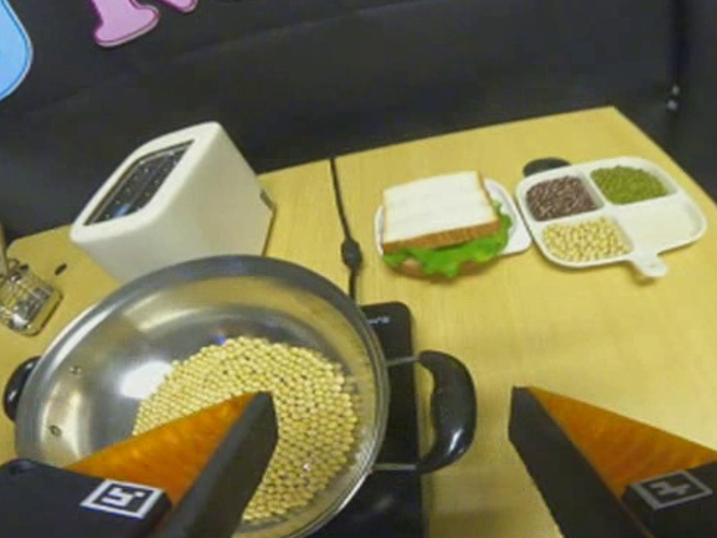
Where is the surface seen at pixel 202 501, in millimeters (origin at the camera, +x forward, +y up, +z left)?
(81, -59, 36)

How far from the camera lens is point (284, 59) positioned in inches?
21.41

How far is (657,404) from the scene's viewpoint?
0.714 feet

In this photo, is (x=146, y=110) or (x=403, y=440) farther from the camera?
(x=146, y=110)

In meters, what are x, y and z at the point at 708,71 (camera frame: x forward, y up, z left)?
(0.470, 0.366, -0.574)

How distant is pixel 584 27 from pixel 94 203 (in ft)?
2.221

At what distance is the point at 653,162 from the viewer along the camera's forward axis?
0.377 metres

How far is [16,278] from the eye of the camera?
476mm

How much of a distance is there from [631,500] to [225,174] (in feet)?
1.422

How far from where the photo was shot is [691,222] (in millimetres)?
296

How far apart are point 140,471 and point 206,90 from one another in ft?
2.043

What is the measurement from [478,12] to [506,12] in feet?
0.132

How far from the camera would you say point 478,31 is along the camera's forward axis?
506 mm

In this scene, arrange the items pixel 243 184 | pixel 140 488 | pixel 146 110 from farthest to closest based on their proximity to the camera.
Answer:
pixel 146 110
pixel 243 184
pixel 140 488

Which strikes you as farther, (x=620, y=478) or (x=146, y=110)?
(x=146, y=110)

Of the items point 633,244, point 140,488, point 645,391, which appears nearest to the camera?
point 140,488

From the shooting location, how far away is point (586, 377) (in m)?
0.255

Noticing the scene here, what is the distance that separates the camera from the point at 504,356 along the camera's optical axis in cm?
29.0

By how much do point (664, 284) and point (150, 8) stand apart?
2.300 ft

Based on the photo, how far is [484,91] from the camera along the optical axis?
0.579 meters

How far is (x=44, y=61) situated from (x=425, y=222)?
0.680 m

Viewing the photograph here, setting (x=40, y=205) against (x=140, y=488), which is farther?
(x=40, y=205)

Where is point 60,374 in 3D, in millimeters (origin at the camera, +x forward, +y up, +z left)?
(251, -87, 214)
